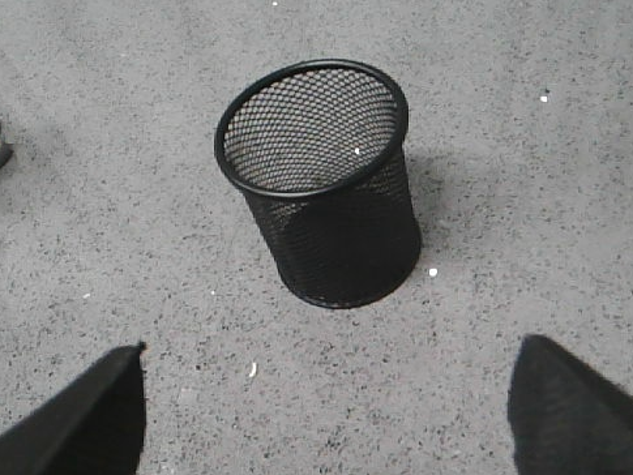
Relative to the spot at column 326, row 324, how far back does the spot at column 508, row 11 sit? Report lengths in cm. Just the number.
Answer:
12.6
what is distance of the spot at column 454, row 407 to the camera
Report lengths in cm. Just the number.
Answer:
29.0
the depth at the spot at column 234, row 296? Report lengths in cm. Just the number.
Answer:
35.4
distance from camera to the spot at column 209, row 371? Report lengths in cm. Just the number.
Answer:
32.8
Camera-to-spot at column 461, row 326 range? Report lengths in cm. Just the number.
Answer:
31.4
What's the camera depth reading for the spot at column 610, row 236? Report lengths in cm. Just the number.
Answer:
32.6
